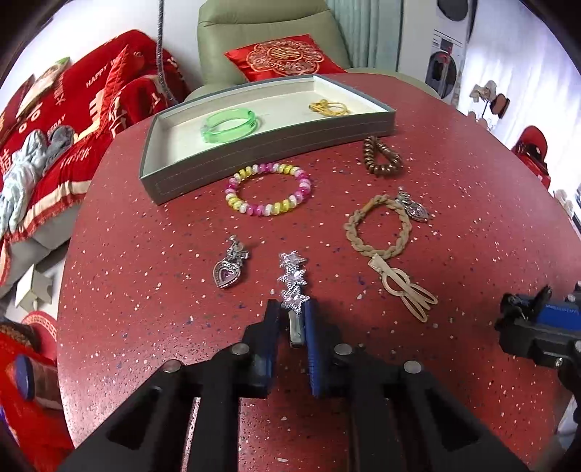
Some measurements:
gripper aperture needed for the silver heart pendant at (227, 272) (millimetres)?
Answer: 18
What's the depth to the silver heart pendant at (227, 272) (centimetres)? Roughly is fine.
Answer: 14
